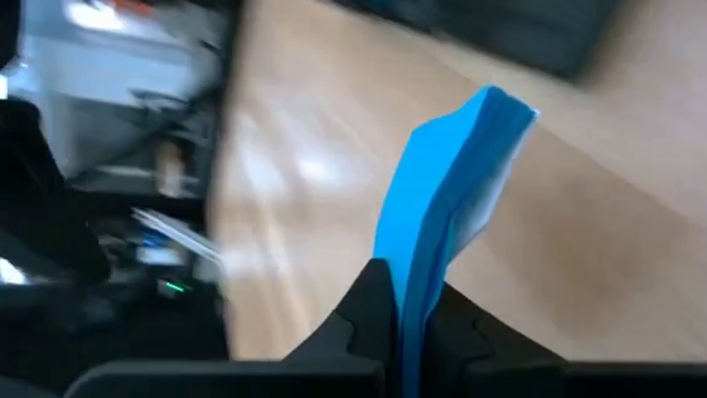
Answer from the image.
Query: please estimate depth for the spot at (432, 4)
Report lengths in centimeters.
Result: 18.7 centimeters
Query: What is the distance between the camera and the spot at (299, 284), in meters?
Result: 0.324 meters
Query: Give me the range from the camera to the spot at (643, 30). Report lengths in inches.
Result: 4.5 inches
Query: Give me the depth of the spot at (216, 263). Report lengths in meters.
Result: 0.644 meters
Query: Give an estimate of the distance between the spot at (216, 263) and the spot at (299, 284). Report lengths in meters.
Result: 0.367 meters
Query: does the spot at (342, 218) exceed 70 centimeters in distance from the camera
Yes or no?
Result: No
